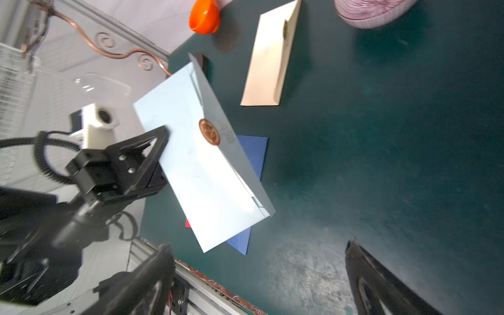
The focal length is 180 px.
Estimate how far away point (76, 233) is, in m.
0.239
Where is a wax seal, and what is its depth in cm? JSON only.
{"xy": [209, 135], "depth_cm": 19.3}
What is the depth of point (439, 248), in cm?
18.7
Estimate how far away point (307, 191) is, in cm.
28.6
